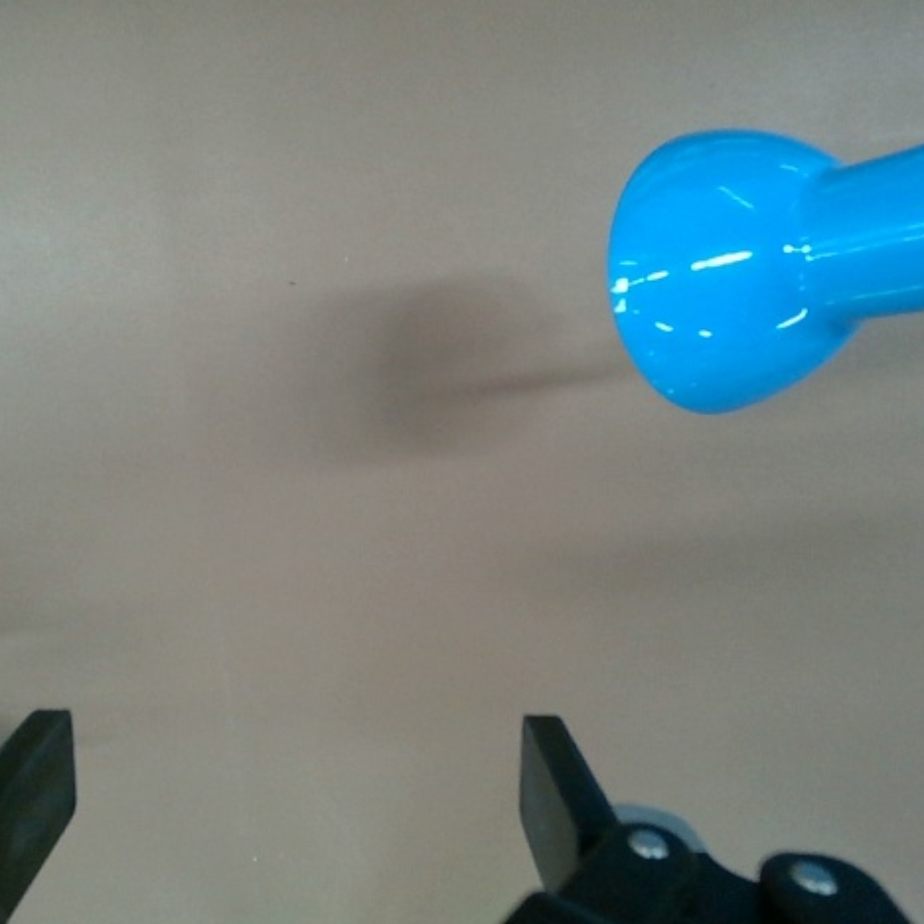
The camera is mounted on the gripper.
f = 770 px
Operator: Robot, how far up or down in your own frame do you need to shift to line up with the blue desk lamp? Measure in inches. Use signs: + is down.
Robot: -4.7
Operator: How far must I translate sideways so my jaws align with the blue desk lamp? Measure in inches. Count right as positive.
Robot: 6.2
Operator: How far is the blue desk lamp in front of your fingers, counting only the gripper's forward direction? Measure in inches.
Robot: 4.9
